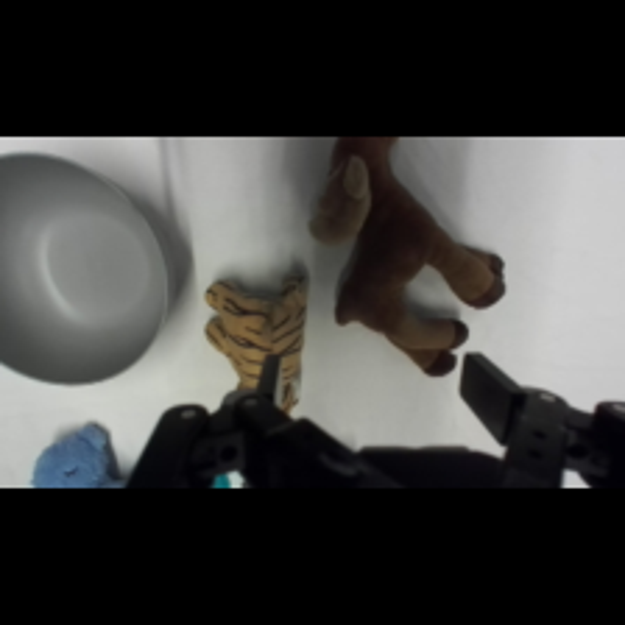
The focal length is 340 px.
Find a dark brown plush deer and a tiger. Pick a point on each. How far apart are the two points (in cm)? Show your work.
Dark brown plush deer: pixel (397, 258), depth ≈ 25.2 cm
Tiger: pixel (258, 333), depth ≈ 25.4 cm
Offset across the image ≈ 11.9 cm
Depth offset = 25.4 - 25.2 = 0.2 cm
Distance = sqrt(offset across the image^2 + depth offset^2) = sqrt(11.9^2 + 0.2^2) = 11.9 cm
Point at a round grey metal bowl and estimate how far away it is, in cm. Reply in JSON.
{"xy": [76, 266], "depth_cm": 30.7}
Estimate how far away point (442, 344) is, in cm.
28.4
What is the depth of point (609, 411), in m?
0.102
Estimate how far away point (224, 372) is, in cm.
33.6
